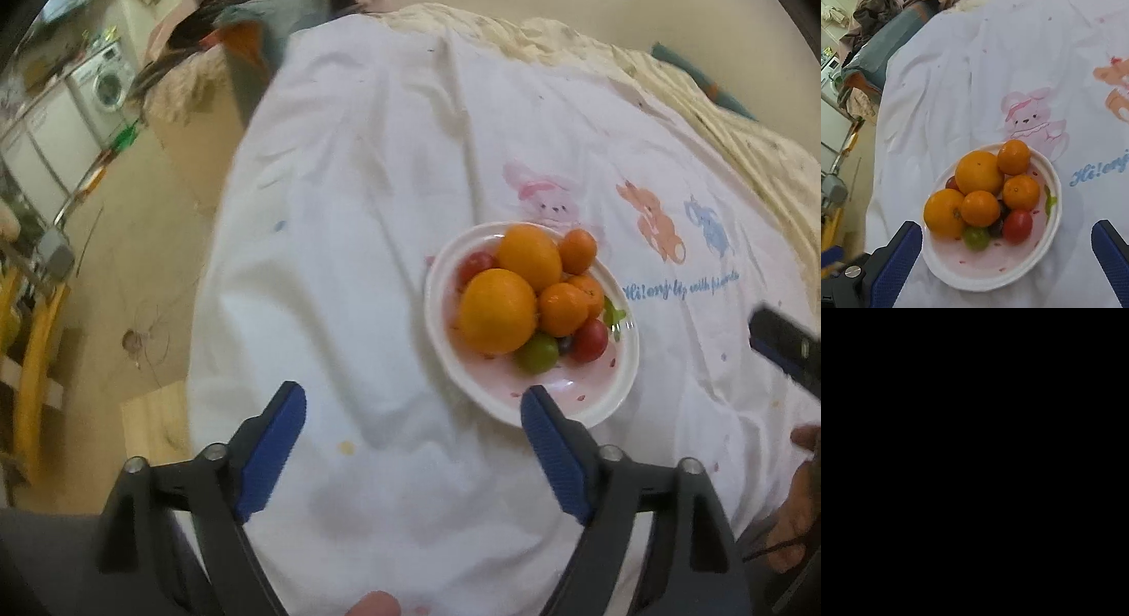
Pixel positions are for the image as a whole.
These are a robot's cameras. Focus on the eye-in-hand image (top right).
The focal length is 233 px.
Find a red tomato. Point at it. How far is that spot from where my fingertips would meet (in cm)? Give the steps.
Where the fingertips would meet: at (1008, 224), depth ≈ 12.9 cm
Red tomato: at (1018, 226), depth ≈ 24.2 cm
Forward = object depth - fingertip depth = 24.2 - 12.9 = 11.3 cm
Right of the fingertips ≈ 1.1 cm
Down from the fingertips ≈ 3.4 cm
Distance = √(forward² + right² + down²) = √(11.3² + 1.1² + 3.4²) = 11.9 cm
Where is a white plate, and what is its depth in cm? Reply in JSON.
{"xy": [978, 277], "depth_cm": 23.5}
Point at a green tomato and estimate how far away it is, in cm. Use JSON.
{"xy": [976, 237], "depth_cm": 25.8}
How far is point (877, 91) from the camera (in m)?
0.504
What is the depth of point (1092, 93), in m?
0.301
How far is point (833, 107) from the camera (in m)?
2.071
